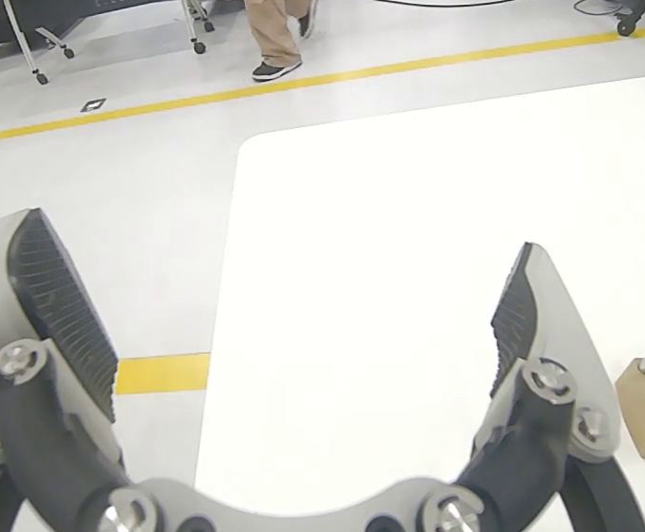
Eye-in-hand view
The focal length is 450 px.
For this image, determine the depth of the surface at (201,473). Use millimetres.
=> 288mm
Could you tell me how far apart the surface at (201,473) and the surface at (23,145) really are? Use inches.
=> 95.3in
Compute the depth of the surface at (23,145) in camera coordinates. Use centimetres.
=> 210.9cm
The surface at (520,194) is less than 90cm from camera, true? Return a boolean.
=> true
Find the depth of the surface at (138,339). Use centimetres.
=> 126.0cm
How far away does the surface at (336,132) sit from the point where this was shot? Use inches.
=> 19.4in
